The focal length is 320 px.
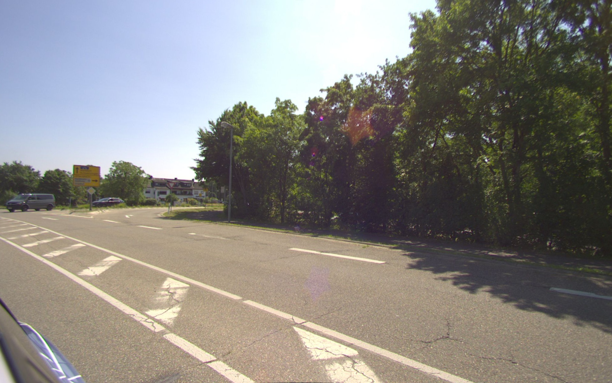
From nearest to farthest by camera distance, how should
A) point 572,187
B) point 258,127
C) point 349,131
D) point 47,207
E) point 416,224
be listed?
point 572,187 < point 416,224 < point 349,131 < point 258,127 < point 47,207

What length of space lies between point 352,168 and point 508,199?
8286 millimetres

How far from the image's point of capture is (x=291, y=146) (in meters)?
24.2

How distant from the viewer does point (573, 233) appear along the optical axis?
1081cm

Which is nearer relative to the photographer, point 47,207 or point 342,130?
point 342,130

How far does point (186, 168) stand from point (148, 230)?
16520 millimetres

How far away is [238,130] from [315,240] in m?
20.8

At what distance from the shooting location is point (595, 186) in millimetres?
10448

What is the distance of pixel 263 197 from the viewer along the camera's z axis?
96.4 ft

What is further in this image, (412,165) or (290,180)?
(290,180)

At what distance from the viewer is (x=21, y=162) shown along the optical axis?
7862 centimetres

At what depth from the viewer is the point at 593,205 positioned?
40.9 ft

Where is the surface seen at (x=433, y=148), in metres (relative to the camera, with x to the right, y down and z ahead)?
(6.75, -2.08, 16.17)

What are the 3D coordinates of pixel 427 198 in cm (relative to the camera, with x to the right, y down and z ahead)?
(570, 36, 1433)

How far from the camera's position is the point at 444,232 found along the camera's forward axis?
46.0ft

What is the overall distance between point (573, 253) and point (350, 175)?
10568 millimetres

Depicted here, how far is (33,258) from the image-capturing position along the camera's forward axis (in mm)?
7956

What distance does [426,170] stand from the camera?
15.9 m

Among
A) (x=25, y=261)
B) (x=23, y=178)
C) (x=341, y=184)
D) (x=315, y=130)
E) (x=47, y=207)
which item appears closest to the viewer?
(x=25, y=261)

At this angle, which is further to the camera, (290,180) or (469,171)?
(290,180)

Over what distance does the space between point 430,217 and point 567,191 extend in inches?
194

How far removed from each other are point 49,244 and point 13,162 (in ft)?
300

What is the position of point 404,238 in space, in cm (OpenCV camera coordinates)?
(473, 214, 1460)
